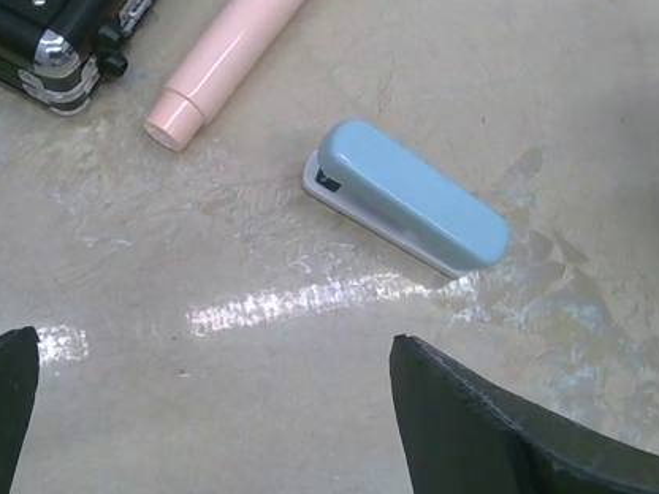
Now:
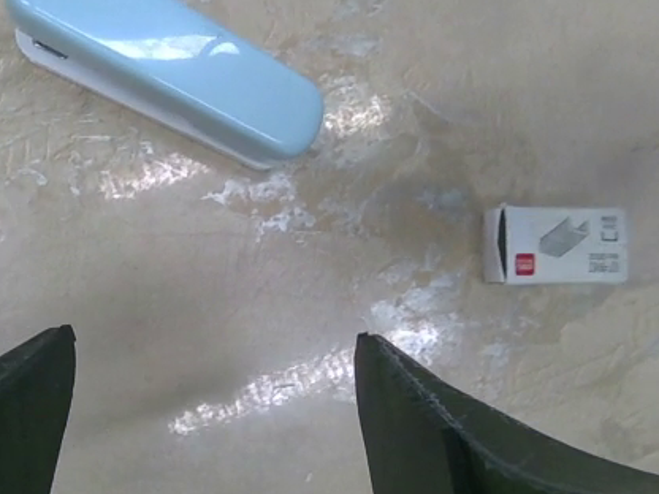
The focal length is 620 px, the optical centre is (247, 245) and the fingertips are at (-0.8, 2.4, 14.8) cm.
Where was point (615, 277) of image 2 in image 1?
out of view
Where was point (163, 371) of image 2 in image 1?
[381, 413]
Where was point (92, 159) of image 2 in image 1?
[341, 259]
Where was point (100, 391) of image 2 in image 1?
[337, 420]
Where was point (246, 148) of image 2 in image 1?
[455, 257]
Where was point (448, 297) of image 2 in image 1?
[590, 385]
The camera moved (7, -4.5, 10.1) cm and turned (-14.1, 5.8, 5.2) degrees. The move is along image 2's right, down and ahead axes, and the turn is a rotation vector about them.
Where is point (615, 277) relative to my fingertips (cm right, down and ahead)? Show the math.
Same point in image 1: out of view, so can't triangulate
Depth by eye: about 24.4 cm
Right of the camera = (x - centre x) * depth / focal length = (615 - 247) * 24.4 / 620 = 14.5 cm
Down from the camera = (y - centre y) * depth / focal length = (277 - 245) * 24.4 / 620 = 1.3 cm
Offset = (right, down, depth) - fingertips = (14.5, 1.3, 24.4) - (-0.8, 2.4, 14.8) = (15.3, -1.1, 9.6) cm
Would closing now pinch that exact spot? no
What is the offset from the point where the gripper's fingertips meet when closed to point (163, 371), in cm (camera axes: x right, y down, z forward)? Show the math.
Same point in image 1: (381, 413)
Lens distortion: small
Corrected for the turn = (381, 413) rotated by (14.1, -5.8, -5.2) degrees = (320, 246)
Disparity in x = 320 - 163 = 157 px
Pixels from centre = 320 - 247 = 73 px
Depth = (focal length * move right - pixels from centre * move ahead) / disparity = (620 * 7 - 73 * 10.1) / 157 = (4340 - 737.3) / 157 = 3602.7 / 157 = 22.9 cm
Right of the camera = (x - centre x) * depth / focal length = (163 - 247) * 22.9 / 620 = -3.1 cm
Down from the camera = (y - centre y) * depth / focal length = (371 - 245) * 22.9 / 620 = 4.7 cm
Offset = (right, down, depth) - fingertips = (-3.1, 4.7, 22.9) - (-0.8, 2.4, 14.8) = (-2.3, 2.3, 8.1) cm
Would closing now pinch that exact spot? no
